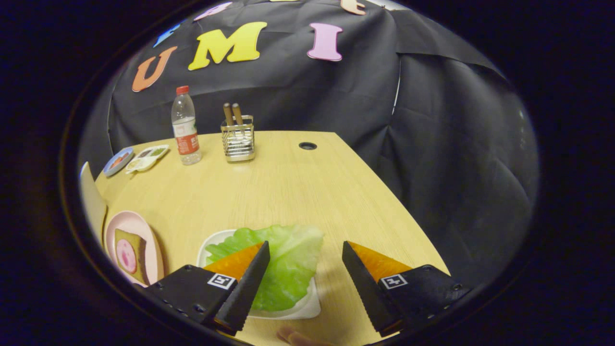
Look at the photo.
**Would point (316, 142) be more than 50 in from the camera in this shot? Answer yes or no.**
no

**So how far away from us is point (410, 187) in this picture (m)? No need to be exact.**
0.64 m

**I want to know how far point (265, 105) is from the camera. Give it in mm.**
616 mm

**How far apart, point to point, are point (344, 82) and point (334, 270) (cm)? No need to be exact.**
81 cm

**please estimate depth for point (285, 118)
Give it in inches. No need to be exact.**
27 in

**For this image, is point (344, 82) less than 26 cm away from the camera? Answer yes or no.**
no

